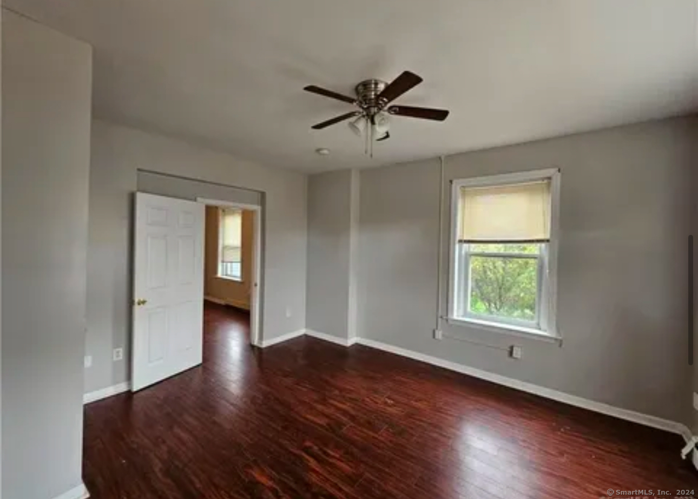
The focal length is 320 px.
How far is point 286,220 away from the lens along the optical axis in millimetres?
4621

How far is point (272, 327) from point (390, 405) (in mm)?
2145

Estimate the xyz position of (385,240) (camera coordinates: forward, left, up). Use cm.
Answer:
(428, -48, 12)

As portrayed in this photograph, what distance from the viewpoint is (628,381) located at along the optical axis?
2717 millimetres

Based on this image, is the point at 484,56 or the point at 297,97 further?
the point at 297,97

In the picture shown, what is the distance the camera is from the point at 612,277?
9.14 feet

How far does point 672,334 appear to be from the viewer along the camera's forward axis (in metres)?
2.54

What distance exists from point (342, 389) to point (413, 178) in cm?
256

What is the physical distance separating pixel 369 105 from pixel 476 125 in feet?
4.03

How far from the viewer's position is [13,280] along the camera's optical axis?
151 cm

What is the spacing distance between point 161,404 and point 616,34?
4.00m

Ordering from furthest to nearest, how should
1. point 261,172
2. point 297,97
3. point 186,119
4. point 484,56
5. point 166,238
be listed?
point 261,172 > point 166,238 > point 186,119 > point 297,97 > point 484,56

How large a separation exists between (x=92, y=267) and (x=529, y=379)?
165 inches

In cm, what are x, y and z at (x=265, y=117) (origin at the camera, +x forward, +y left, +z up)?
(269, 69, 110)

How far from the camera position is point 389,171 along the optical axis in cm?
425

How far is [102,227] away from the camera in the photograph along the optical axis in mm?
2846

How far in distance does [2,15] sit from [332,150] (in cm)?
254

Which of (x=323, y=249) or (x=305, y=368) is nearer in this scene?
(x=305, y=368)

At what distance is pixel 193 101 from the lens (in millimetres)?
2422

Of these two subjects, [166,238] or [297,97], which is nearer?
[297,97]

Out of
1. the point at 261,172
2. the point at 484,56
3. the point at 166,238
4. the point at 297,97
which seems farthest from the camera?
the point at 261,172

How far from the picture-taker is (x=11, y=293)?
1.51 m

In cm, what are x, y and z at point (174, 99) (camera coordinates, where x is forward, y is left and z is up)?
(240, 130, 111)
